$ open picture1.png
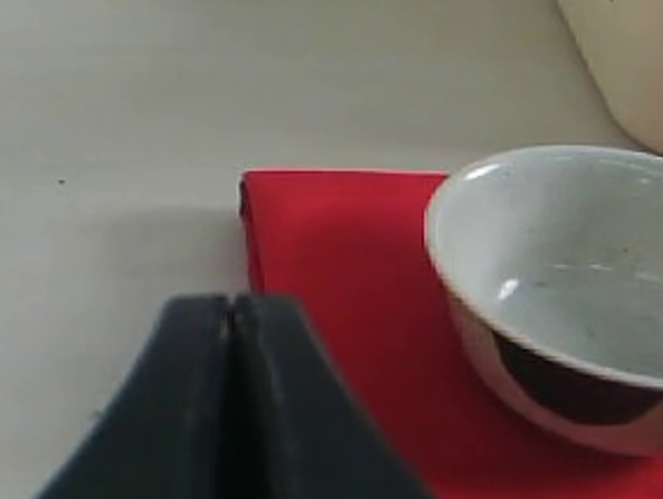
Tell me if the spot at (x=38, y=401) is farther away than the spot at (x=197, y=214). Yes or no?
no

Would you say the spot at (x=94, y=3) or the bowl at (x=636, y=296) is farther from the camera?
spot at (x=94, y=3)

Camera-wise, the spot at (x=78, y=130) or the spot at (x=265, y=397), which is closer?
spot at (x=265, y=397)

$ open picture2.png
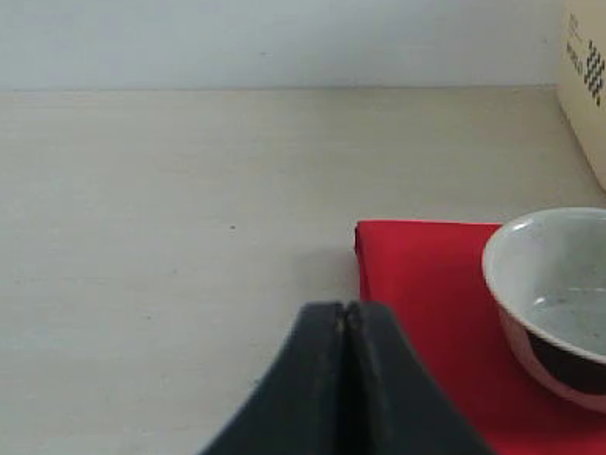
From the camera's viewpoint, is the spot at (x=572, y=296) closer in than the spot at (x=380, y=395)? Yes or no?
no

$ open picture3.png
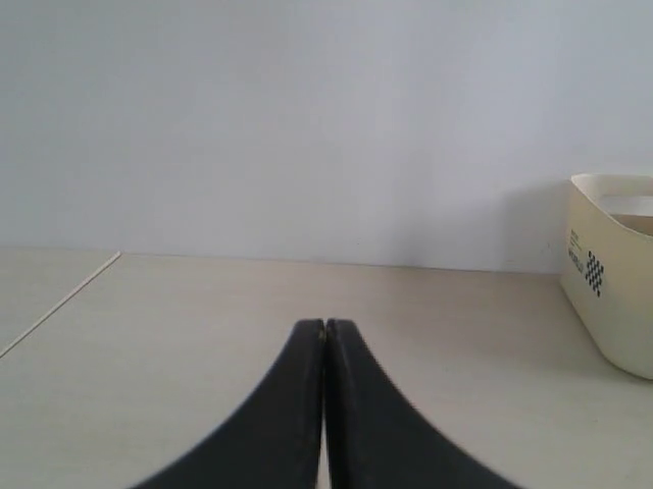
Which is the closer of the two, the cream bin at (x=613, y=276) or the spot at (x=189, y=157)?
cream bin at (x=613, y=276)

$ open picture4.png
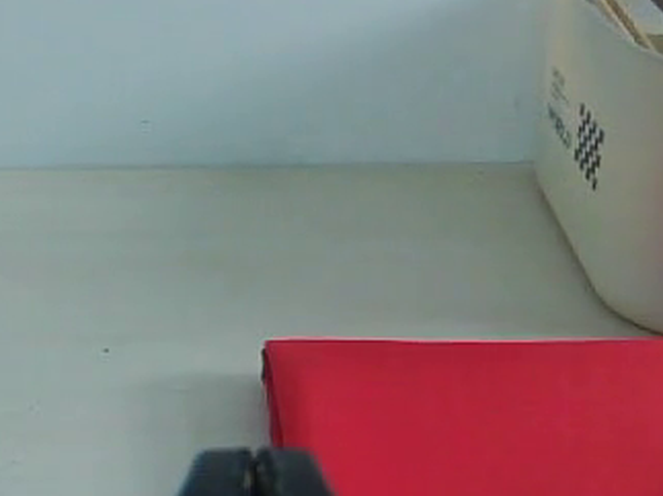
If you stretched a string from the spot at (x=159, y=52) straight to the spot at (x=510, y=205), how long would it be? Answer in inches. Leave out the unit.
9.5

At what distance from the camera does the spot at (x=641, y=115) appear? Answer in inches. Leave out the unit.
19.3

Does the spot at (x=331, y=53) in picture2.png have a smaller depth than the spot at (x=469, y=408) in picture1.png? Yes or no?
no

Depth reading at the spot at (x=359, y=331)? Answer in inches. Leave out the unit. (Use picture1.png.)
15.7

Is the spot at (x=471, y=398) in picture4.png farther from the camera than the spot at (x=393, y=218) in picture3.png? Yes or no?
no

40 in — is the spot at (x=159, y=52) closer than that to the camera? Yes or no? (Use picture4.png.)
yes

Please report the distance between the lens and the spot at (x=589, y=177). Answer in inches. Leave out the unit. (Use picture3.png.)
23.9

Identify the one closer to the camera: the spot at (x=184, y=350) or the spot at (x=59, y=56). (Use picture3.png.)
spot at (x=184, y=350)

